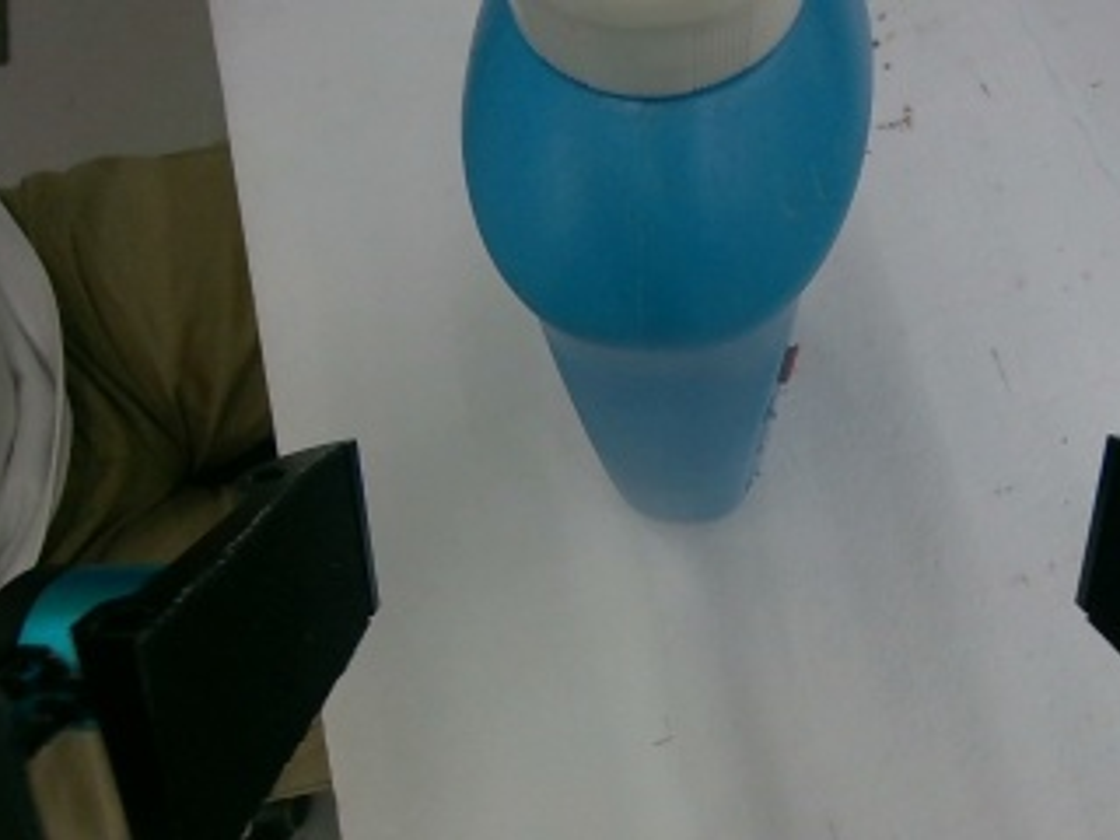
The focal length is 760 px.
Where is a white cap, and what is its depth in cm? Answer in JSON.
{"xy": [642, 47], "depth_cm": 7.3}
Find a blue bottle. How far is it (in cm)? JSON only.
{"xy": [666, 113], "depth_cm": 8.1}
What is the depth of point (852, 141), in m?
0.092
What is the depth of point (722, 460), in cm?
16.1
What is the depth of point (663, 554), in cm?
23.9
